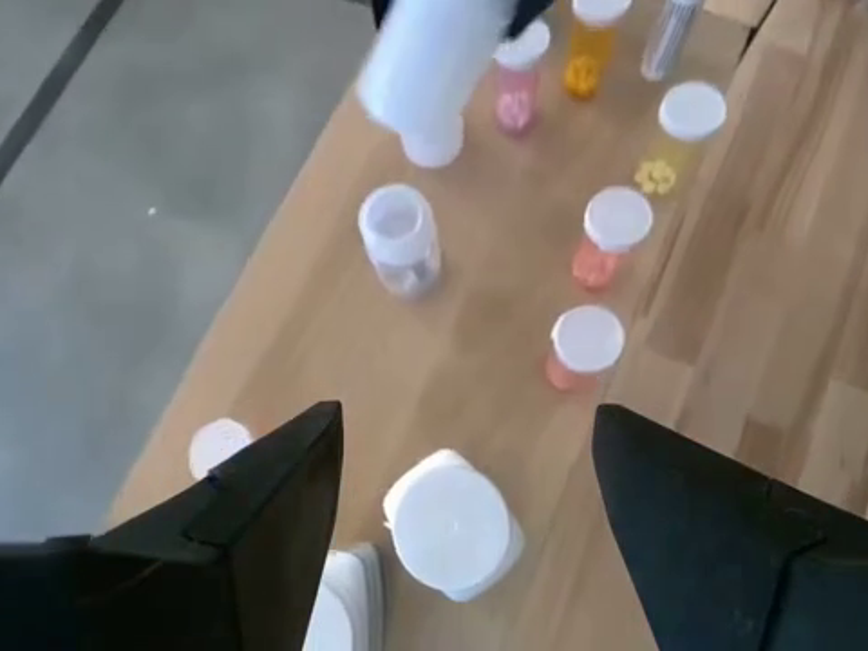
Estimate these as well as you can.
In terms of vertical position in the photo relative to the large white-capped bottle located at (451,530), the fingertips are further up.
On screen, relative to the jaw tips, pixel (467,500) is lower.
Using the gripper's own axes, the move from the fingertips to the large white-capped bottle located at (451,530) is 3 mm to the left, 72 mm down and 61 mm forward.
